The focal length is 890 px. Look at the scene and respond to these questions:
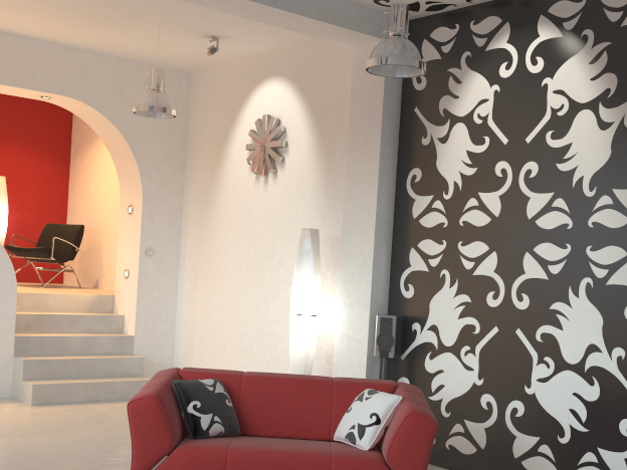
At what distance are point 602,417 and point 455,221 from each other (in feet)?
6.06

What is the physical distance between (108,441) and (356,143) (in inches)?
123

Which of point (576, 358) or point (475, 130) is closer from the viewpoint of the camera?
point (576, 358)

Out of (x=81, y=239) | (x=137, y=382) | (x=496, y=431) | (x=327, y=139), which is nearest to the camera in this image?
(x=496, y=431)

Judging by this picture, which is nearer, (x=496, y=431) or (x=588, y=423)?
(x=588, y=423)

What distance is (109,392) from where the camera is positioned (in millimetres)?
8738

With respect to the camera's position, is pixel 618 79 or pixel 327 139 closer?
pixel 618 79

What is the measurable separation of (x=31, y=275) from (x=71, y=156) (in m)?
1.70

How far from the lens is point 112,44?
28.9 feet

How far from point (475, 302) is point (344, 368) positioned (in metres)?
1.35

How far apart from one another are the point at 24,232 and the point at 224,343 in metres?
4.15

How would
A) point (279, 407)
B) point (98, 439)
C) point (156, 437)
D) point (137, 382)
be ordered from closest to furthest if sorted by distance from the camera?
point (156, 437) → point (279, 407) → point (98, 439) → point (137, 382)

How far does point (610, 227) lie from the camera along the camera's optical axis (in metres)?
5.75

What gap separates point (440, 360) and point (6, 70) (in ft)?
16.3

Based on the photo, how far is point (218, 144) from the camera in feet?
30.7

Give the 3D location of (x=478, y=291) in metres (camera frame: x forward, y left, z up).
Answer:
(6.53, -1.21, -0.42)

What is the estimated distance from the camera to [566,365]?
5914 mm

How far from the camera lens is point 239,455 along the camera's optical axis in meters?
5.02

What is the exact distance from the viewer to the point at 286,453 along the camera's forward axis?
5048 millimetres

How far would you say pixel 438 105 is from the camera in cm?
699

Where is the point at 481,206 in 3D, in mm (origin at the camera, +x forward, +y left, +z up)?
(6576, -1238, 209)

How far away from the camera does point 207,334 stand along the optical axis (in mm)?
9282

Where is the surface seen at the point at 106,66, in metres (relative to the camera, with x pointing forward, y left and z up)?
(9.24, 2.13, 1.72)
